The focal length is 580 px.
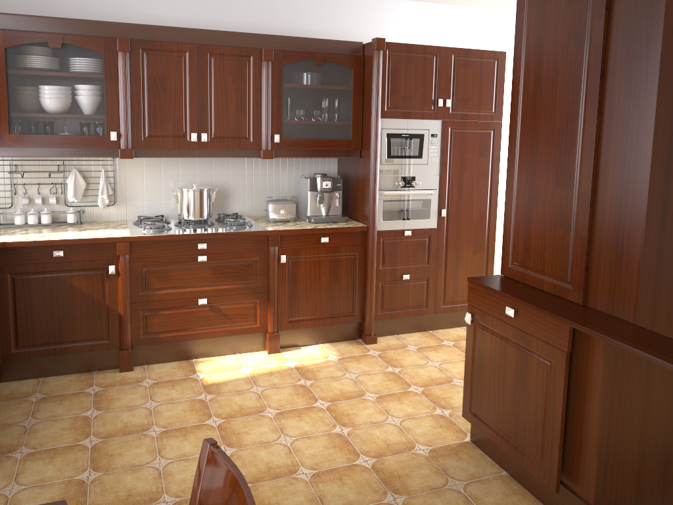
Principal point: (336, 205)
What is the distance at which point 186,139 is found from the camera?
3553mm

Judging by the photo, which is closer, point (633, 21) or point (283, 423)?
point (633, 21)

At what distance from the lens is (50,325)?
329 cm

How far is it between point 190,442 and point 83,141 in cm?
178

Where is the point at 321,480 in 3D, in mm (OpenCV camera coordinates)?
(-64, 1142, 2413)

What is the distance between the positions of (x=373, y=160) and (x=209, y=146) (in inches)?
41.4

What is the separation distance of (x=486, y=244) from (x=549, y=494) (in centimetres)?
225

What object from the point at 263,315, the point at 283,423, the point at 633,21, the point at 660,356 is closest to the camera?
the point at 660,356

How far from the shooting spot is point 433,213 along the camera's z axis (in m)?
4.12

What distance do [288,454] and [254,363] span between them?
1054mm

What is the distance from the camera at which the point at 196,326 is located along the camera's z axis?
3.60m

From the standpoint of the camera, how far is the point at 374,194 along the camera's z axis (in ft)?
12.6

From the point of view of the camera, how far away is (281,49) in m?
3.70

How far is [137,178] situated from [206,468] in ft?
10.6

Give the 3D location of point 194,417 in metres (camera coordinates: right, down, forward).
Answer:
(-0.72, 1.06, 2.92)

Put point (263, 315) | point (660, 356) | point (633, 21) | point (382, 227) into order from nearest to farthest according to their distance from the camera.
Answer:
point (660, 356)
point (633, 21)
point (263, 315)
point (382, 227)

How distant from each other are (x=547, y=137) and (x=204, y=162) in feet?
8.04

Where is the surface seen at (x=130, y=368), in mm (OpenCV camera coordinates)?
(-1220, 962, 3440)

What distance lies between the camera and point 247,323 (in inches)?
147

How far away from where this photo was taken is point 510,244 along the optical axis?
2.61m

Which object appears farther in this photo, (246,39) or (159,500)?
(246,39)

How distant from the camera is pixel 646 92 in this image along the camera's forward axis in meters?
1.96

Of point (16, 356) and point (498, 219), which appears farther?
point (498, 219)
